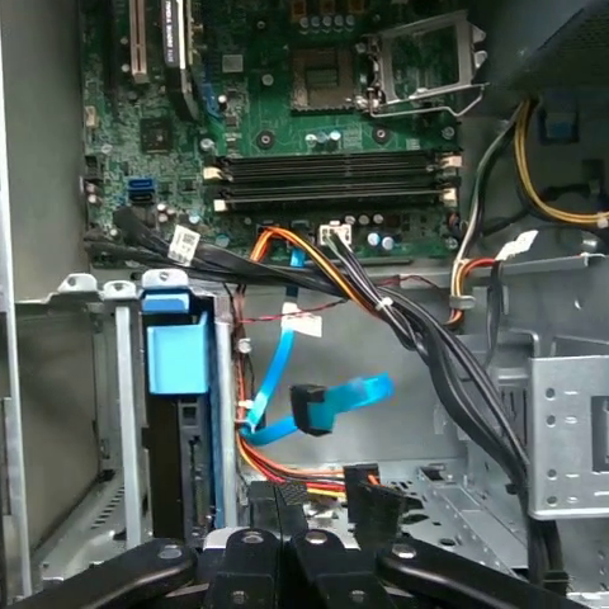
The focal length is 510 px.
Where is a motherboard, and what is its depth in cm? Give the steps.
Position in the image: (241, 117)
Endpoints: (84, 133), (457, 133)
Span in pixels = 457 - 84 = 373 px
Real span ≈ 24.3 cm
Depth = focal length * real span / span in pixels = 510 * 24.3 / 373 = 33.2 cm
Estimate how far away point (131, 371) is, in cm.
19.8
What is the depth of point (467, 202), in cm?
32.9
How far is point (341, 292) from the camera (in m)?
0.279
